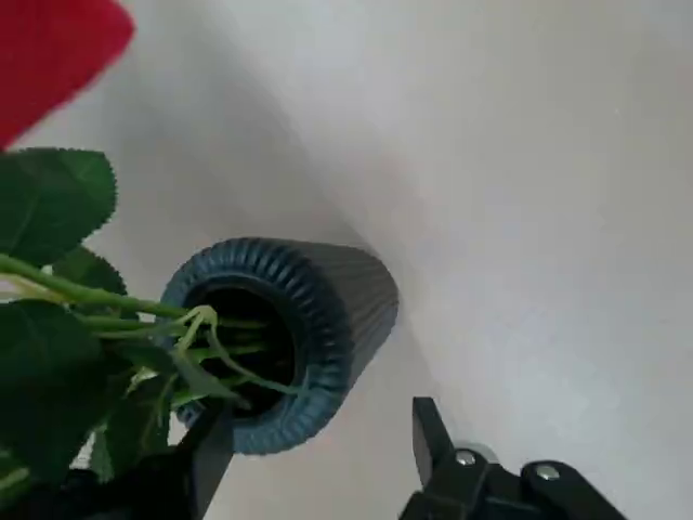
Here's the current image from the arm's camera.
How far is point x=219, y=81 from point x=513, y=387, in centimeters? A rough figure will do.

Approximately 37 centimeters.

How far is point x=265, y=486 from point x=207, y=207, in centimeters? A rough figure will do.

Approximately 26 centimeters.

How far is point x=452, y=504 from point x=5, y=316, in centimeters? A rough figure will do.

Approximately 12 centimeters.

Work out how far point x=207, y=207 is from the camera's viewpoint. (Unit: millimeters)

Approximately 382 millimeters.

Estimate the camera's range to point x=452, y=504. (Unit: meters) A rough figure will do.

Approximately 0.08 meters.

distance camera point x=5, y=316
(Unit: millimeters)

Approximately 115 millimeters.

